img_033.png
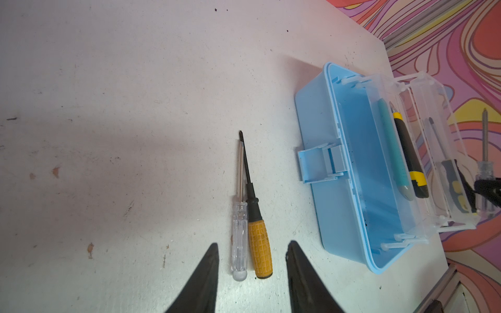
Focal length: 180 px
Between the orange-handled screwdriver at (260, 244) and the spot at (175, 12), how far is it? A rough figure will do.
about 29cm

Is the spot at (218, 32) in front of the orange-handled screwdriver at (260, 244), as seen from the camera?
no

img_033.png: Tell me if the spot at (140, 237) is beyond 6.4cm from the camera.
yes

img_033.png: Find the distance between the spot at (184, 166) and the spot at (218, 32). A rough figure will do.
about 19cm

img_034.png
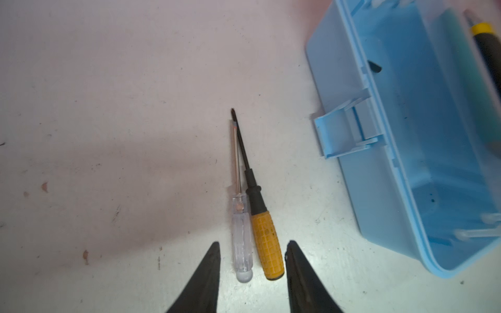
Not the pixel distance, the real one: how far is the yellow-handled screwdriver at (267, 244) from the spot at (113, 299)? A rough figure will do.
about 13cm

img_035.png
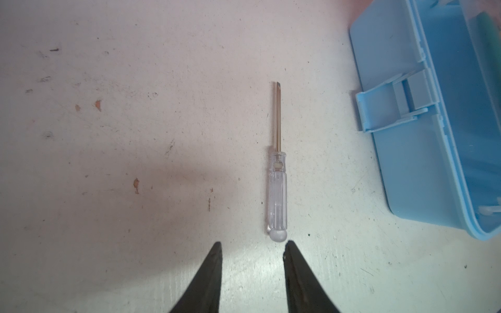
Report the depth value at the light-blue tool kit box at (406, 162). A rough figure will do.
about 19cm

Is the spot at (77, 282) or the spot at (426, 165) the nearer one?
the spot at (77, 282)

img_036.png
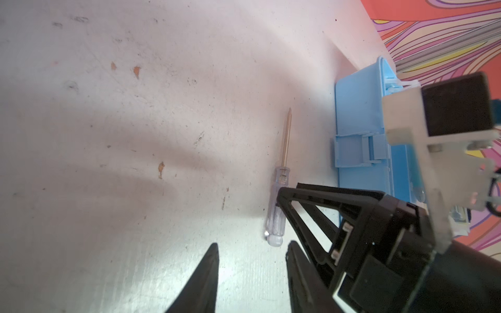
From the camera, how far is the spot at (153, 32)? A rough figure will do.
about 13cm

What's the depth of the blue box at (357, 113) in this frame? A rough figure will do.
about 27cm

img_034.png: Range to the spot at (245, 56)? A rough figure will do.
about 21cm

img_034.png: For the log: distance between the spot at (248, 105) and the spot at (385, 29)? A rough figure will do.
about 23cm

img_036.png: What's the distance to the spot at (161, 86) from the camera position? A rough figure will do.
about 13cm

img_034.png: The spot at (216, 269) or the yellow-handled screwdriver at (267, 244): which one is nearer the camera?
the spot at (216, 269)

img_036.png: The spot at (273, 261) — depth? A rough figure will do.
about 18cm

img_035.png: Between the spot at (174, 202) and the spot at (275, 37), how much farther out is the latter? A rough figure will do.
about 6cm

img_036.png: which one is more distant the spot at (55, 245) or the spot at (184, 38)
the spot at (184, 38)

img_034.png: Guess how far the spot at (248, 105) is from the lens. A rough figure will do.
about 20cm

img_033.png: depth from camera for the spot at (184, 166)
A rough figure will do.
about 19cm

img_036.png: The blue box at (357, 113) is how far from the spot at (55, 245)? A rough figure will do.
about 34cm

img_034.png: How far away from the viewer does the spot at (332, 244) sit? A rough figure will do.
about 20cm

